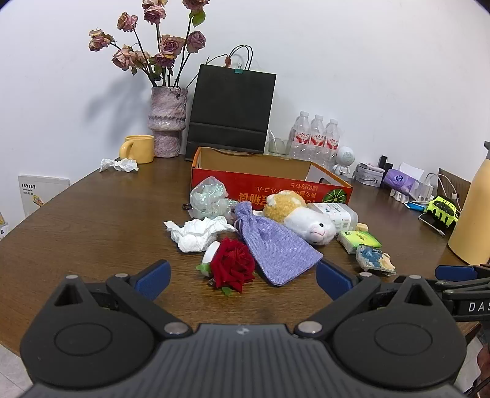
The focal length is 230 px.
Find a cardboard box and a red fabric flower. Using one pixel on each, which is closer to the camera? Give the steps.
Cardboard box: pixel (250, 177), depth ≈ 40.3 cm
Red fabric flower: pixel (232, 264), depth ≈ 22.8 cm
Depths: 22.8 < 40.3
Closer: red fabric flower
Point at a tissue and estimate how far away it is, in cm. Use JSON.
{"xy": [196, 235], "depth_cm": 27.7}
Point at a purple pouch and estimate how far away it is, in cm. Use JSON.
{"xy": [397, 180], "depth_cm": 71.9}
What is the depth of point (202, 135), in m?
0.70
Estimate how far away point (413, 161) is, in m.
0.92
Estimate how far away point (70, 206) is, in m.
0.33
